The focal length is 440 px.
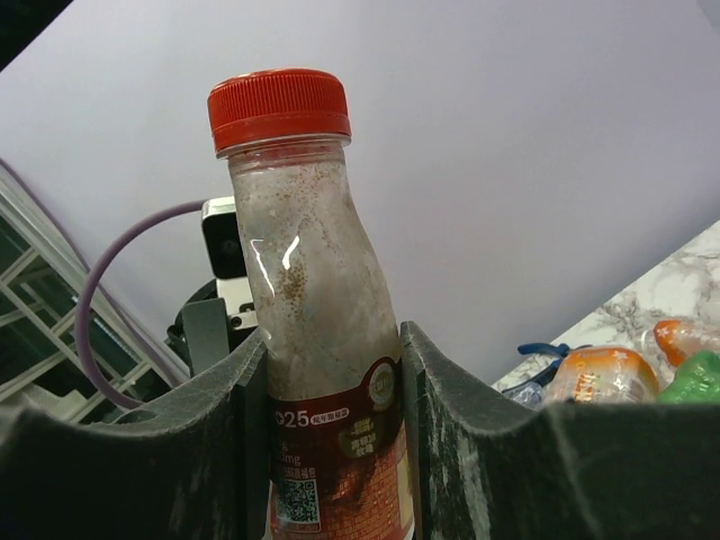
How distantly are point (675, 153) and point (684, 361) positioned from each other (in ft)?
1.424

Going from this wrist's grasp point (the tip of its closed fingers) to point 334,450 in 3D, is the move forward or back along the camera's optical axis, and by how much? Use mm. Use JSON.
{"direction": "back", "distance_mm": 36}

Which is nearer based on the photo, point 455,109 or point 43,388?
point 455,109

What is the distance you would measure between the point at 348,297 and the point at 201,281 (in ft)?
2.241

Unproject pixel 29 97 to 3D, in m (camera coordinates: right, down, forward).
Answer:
(-0.526, -0.278, 0.687)

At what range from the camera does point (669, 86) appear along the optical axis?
27.17 inches

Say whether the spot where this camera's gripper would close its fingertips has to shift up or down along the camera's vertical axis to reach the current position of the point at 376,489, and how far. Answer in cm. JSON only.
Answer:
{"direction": "down", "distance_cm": 3.9}

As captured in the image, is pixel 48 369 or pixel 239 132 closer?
pixel 239 132

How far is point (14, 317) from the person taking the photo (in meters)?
2.661

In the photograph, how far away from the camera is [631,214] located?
2.408 feet

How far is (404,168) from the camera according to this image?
28.40 inches

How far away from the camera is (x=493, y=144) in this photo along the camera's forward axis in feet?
2.336

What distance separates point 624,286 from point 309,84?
803 mm

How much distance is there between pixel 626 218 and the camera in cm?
73.6

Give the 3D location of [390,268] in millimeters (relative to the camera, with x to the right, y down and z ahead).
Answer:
(47, -8, 760)

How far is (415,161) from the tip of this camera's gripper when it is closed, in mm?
611

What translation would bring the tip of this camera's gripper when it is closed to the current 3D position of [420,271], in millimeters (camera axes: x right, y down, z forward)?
(103, -22, 610)

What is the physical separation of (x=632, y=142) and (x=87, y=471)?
847 mm

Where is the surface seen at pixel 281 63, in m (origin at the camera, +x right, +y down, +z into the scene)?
(-0.127, -0.327, 0.683)

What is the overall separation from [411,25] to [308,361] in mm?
697

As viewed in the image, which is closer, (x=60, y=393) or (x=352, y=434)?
(x=352, y=434)

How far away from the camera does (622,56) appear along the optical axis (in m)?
0.682

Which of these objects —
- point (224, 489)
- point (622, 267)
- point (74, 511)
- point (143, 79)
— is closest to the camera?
point (74, 511)

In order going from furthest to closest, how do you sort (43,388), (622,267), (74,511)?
1. (43,388)
2. (622,267)
3. (74,511)

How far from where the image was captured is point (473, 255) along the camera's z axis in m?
0.752

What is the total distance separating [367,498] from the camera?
0.118 m

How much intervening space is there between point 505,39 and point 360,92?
0.783 feet
